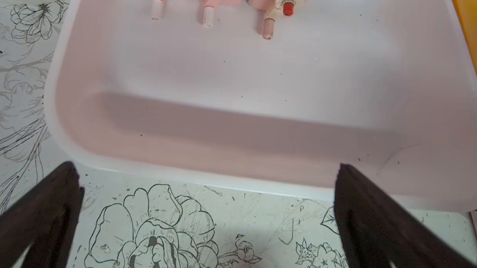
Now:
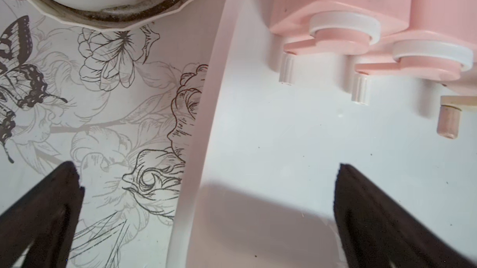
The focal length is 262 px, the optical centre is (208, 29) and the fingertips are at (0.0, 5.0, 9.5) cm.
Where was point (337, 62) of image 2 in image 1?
[196, 6]
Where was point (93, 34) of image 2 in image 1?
[21, 9]
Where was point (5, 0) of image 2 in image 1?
out of view
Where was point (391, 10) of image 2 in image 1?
out of view
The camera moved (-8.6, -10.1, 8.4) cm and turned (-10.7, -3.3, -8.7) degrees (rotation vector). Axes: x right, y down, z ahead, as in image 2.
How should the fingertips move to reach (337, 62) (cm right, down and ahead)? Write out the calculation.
Same point in image 1: (196, 6)
Lens distortion: small
With the camera's turn undone = (196, 6) rotated by (10.7, 3.3, 8.7) degrees = (218, -45)
Shift in x = 218 − 337 = -119 px
Pixels from centre = 218 − 208 = 10 px
Depth = (focal length × move right − pixels from centre × move ahead) ÷ shift = (262 × (-8.6) − 10 × 8.4) ÷ (-119) = (-2253.2 − 84) ÷ (-119) = -2337.2 ÷ (-119) = 19.6 cm
Right of the camera ≈ 9.7 cm
Down from the camera ≈ 2.3 cm
Offset = (right, down, depth) − fingertips = (9.7, 2.3, 19.6) − (0.0, 5.0, 9.5) = (9.7, -2.7, 10.1) cm
Would closing now pinch that exact spot? no
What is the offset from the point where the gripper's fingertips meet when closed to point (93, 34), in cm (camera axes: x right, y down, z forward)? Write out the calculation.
Same point in image 1: (21, 9)
Lens distortion: small
With the camera's turn undone = (21, 9) rotated by (10.7, 3.3, 8.7) degrees = (45, -67)
Shift in y = -67 − 34 = -101 px
Pixels from centre = -67 − 29 = -96 px
Depth = (focal length × move down − pixels from centre × move ahead) ÷ shift = (262 × (-10.1) − (-96) × 8.4) ÷ (-101) = (-2646.2 − (-806.4)) ÷ (-101) = -1839.8 ÷ (-101) = 18.2 cm
Right of the camera = (x − centre x) × depth ÷ focal length = (93 − 208) × 18.2 ÷ 262 = -8.0 cm
Down from the camera = (y − centre y) × depth ÷ focal length = (34 − 29) × 18.2 ÷ 262 = 0.3 cm
Offset = (right, down, depth) − fingertips = (-8.0, 0.3, 18.2) − (0.0, 5.0, 9.5) = (-8.0, -4.7, 8.7) cm
Would closing now pinch that exact spot? no
